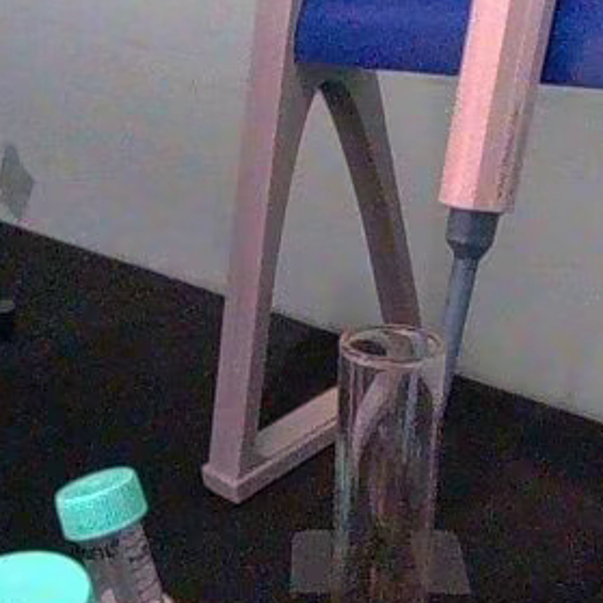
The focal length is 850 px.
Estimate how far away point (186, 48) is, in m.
0.61
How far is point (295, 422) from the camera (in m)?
0.46
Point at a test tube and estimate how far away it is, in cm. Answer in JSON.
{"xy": [400, 383], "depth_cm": 12.7}
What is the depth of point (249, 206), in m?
0.39
